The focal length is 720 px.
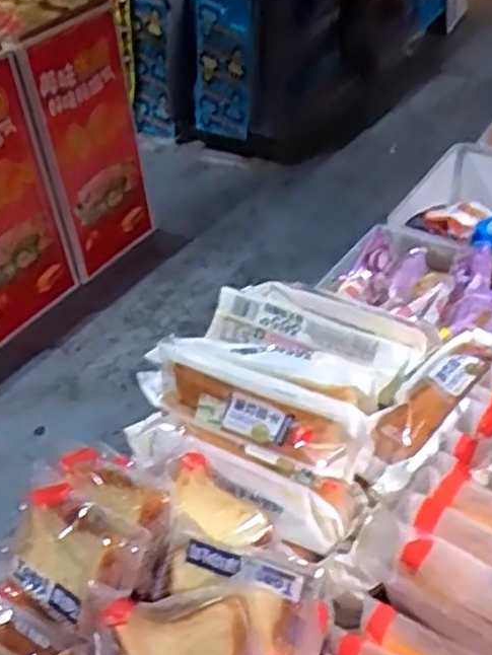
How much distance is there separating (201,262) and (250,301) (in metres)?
1.425

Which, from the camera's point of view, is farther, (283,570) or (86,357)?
(86,357)

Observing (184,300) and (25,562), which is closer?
(25,562)

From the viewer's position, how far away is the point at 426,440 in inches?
25.95

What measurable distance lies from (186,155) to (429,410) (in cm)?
203.6

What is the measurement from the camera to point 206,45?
99.97 inches

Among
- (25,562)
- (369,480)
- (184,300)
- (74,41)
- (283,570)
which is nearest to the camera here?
(283,570)

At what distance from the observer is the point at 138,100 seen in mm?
2682

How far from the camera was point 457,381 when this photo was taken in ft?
2.321

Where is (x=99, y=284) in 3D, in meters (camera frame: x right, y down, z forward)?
(-0.435, -0.127, 2.131)

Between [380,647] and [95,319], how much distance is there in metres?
1.578

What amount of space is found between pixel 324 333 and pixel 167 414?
18.8 centimetres

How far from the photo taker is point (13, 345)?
6.466 ft

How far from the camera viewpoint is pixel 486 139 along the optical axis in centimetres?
126.4

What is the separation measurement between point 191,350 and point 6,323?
1295mm

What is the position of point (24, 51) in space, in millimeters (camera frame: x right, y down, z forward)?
(-515, -641, 1687)

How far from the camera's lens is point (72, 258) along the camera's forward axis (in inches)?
81.38

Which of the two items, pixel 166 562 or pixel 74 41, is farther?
pixel 74 41

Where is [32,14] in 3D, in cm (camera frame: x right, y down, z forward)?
(-49.7, -72.7, 169.5)

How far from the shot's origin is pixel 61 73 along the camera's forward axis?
71.96 inches

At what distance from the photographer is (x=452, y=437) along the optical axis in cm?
65.6

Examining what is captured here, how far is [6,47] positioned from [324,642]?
1.504 meters

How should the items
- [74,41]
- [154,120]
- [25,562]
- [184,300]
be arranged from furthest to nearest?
[154,120] > [184,300] > [74,41] > [25,562]
